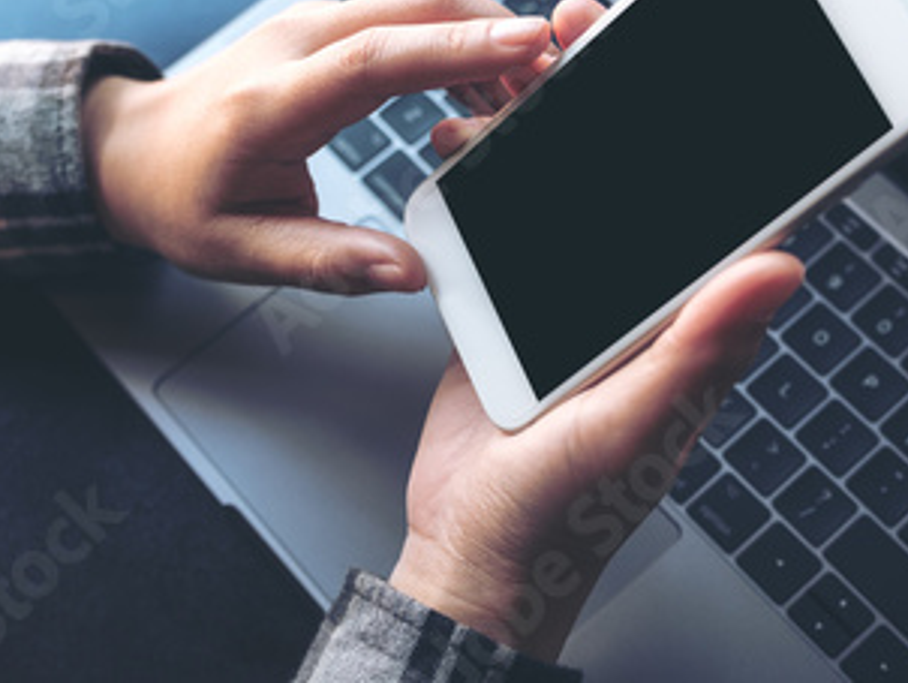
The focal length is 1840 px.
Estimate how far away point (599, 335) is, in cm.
42.4
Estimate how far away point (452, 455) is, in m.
0.446
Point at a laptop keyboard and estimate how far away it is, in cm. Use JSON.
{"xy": [894, 458], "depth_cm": 45.8}
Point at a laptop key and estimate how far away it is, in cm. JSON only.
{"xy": [900, 588], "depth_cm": 44.6}
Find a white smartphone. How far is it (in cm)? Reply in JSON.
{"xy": [677, 139], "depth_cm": 41.5}
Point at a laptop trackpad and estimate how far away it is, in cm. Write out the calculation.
Position in the image: (332, 428)
Edges: (193, 356), (620, 585)
Size in the image = √((620 - 193)² + (585 - 356)²) = 485 px
Real size ≈ 12.5 cm
Distance from the camera = focal length × real size / size in the image = 1840 × 12.5 / 485 = 47.4 cm
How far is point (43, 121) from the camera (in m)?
0.489
